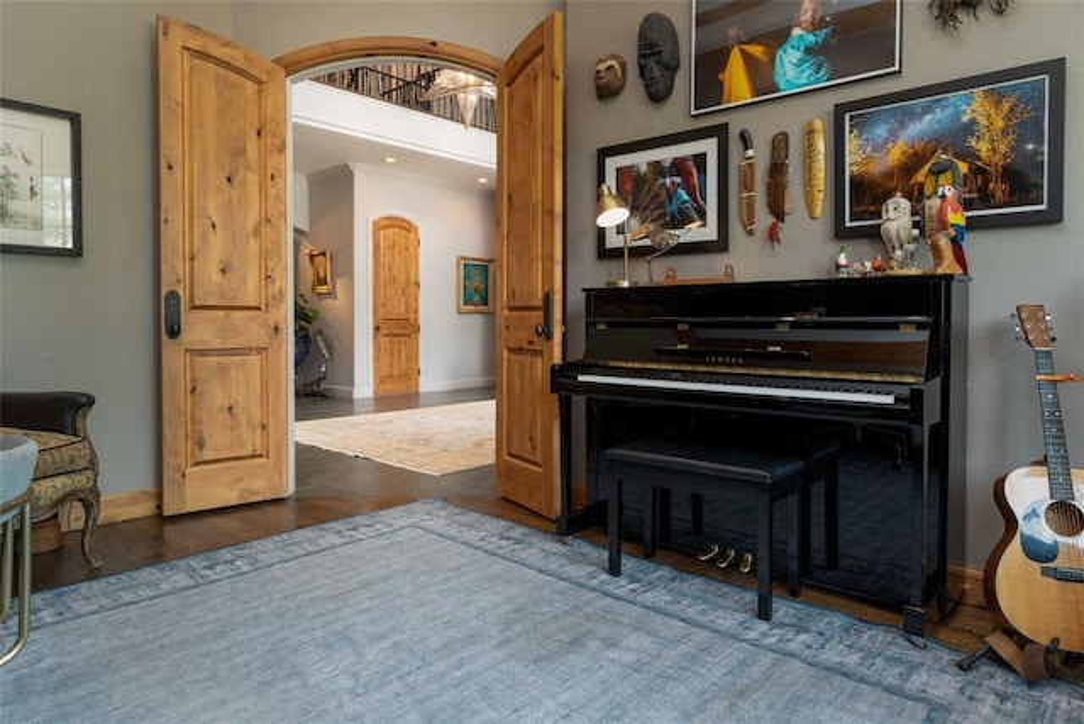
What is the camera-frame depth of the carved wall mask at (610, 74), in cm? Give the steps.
Edge pixels: (610, 54), (610, 98)
True size parallel to the image plane ≈ 21.6 cm
Size in pixels = 98 - 54 = 44 px
Focal length ≈ 700 px
Distance from the camera = focal length * true size / size in pixels = 700 * 21.6 / 44 = 343.6 cm
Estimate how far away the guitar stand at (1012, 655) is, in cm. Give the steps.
Edge pixels: (957, 663), (1047, 673)
True size parallel to the image plane ≈ 24.3 cm
Size in pixels = sqrt((1047 - 957)^2 + (673 - 663)^2) = 91 px
Distance from the camera = focal length * true size / size in pixels = 700 * 24.3 / 91 = 186.9 cm
